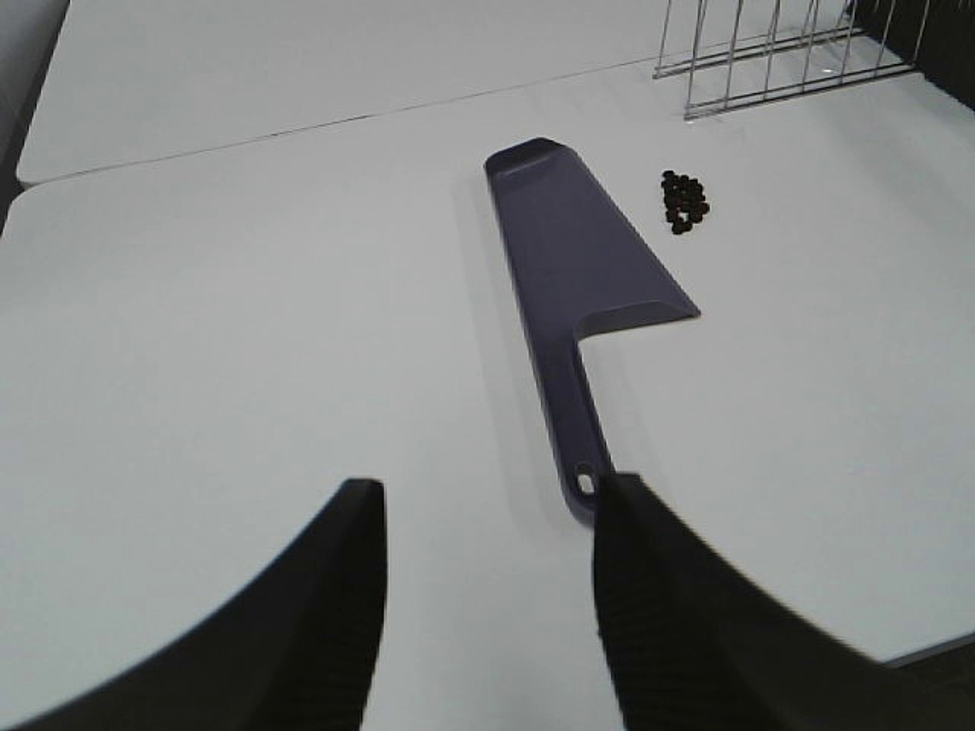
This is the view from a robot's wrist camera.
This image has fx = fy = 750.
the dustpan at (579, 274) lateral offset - 7.2cm to the right.
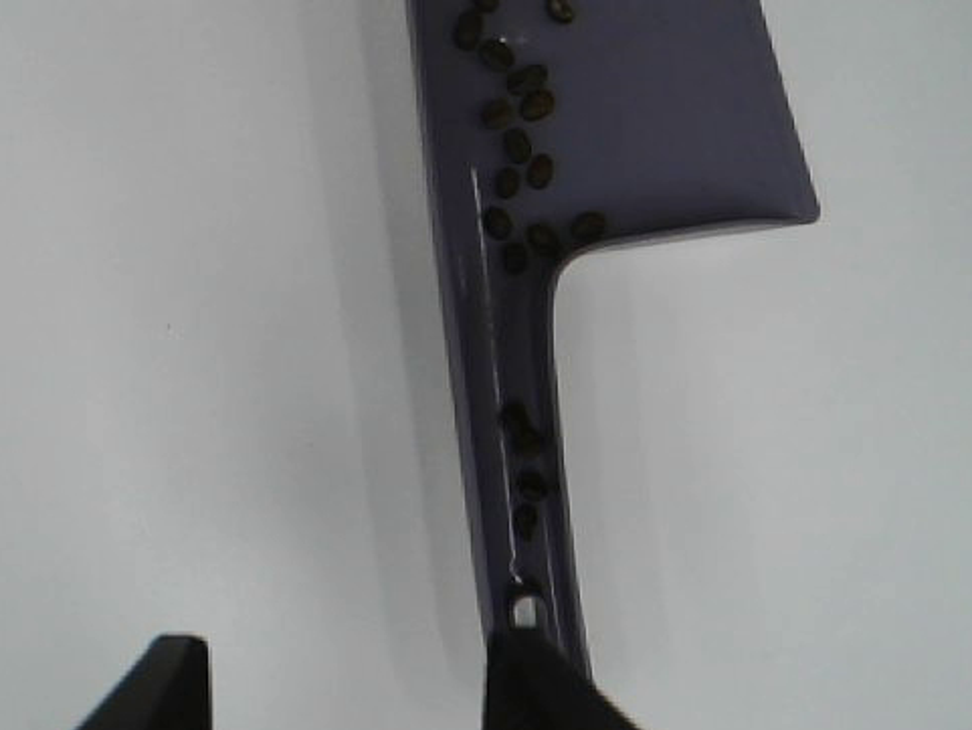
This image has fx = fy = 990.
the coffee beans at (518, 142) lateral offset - 5.8cm to the right.
